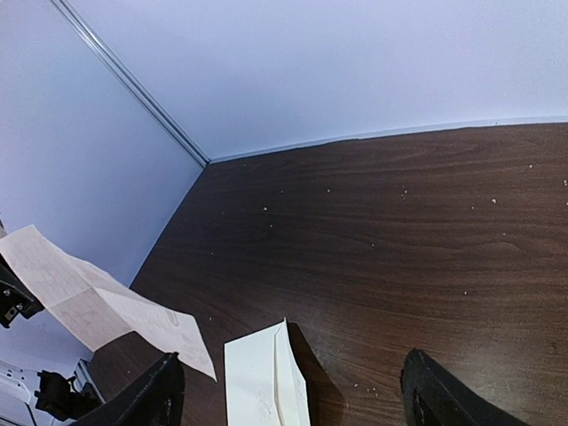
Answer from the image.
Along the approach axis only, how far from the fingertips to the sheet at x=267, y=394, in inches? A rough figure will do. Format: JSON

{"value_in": 6}

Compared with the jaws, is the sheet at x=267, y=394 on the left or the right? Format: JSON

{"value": "left"}

